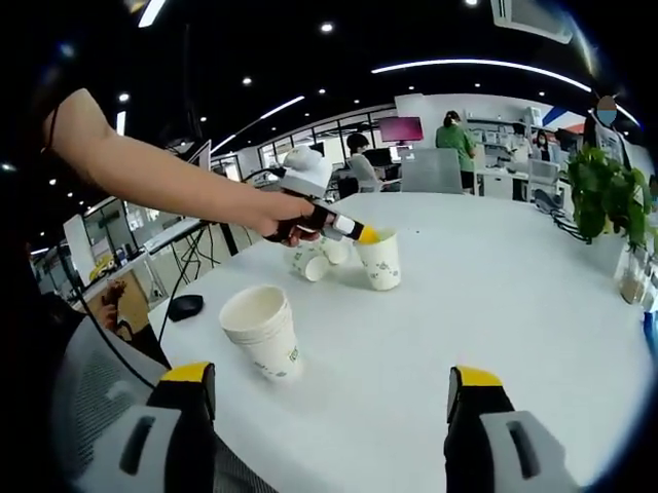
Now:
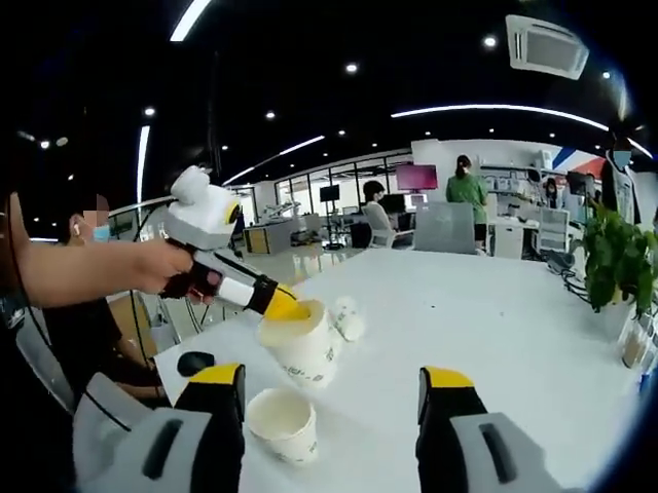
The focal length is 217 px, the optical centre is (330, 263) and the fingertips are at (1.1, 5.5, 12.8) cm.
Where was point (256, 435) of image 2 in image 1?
[232, 334]
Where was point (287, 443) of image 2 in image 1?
[265, 345]
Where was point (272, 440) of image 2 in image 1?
[249, 336]
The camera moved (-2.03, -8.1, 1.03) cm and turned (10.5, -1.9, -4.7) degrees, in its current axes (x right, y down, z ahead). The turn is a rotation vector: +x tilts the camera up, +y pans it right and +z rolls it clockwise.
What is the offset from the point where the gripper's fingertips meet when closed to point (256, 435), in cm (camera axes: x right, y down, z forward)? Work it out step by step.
In image 1: (232, 334)
Lens distortion: too large to triangulate
Estimated depth ≈ 15.4 cm
Right of the camera ≈ -7.3 cm
Down from the camera ≈ 17.1 cm
From the fingertips = (right, down, depth) − fingertips = (-7.3, 17.1, 15.4) − (1.1, 5.5, 12.8) = (-8.4, 11.6, 2.6) cm
Between the fingers? no
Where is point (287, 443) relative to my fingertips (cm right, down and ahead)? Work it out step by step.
In image 1: (265, 345)
Lens distortion: too large to triangulate
Estimated depth ≈ 15.3 cm
Right of the camera ≈ -4.2 cm
Down from the camera ≈ 17.5 cm
From the fingertips = (right, down, depth) − fingertips = (-4.2, 17.5, 15.3) − (1.1, 5.5, 12.8) = (-5.3, 12.0, 2.5) cm
Between the fingers? no
